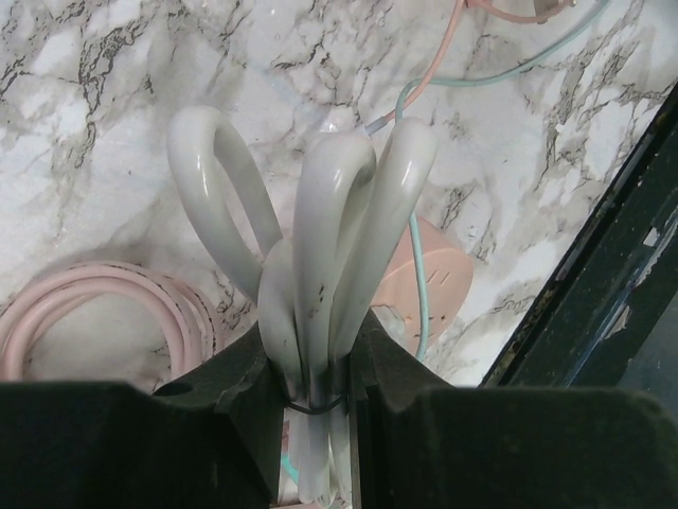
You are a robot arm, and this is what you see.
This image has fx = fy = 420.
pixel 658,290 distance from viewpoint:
368 mm
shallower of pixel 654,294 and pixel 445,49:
Pixel 445,49
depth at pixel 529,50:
254 mm
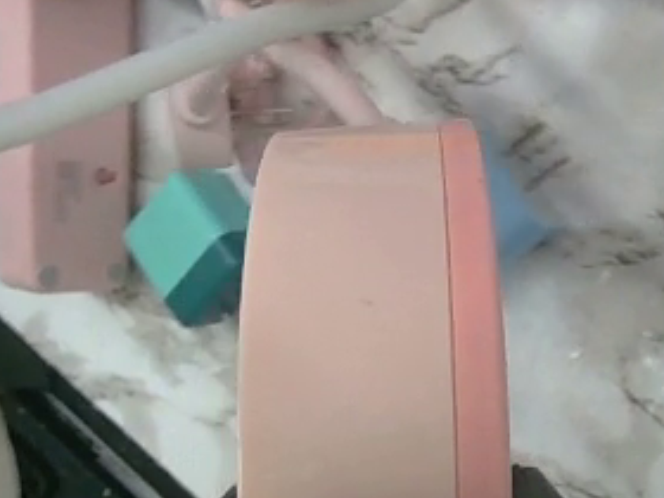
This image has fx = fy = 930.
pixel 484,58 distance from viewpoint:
305 mm
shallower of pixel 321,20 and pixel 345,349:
Pixel 345,349
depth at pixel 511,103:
301 mm
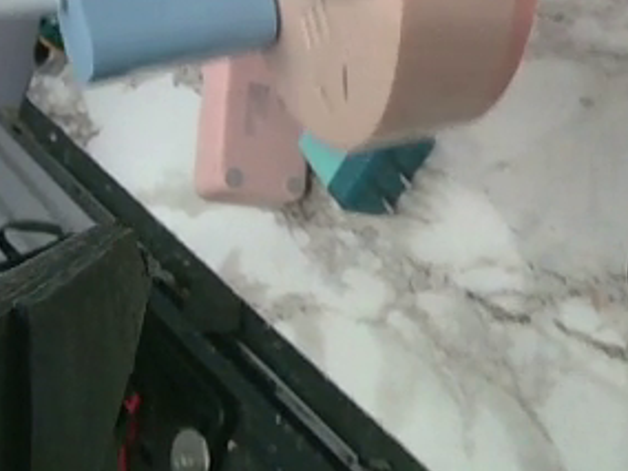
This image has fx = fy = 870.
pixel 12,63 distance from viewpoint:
688 mm
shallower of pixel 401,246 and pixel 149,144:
Pixel 401,246
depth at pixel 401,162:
345 mm
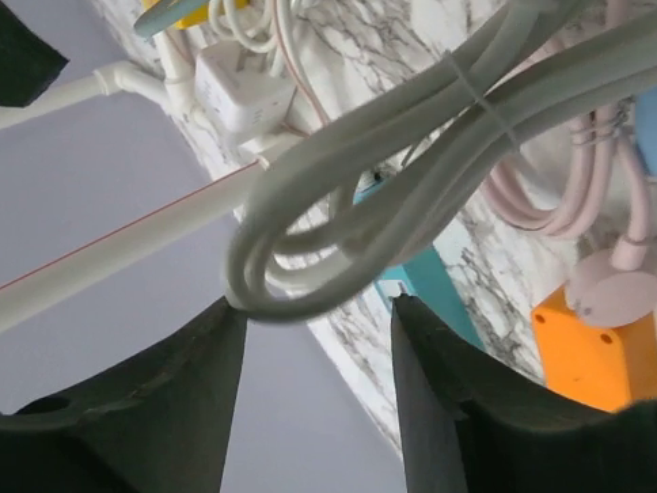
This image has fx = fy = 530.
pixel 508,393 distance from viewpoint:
79 mm
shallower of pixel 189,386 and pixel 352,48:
Pixel 189,386
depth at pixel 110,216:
643 mm
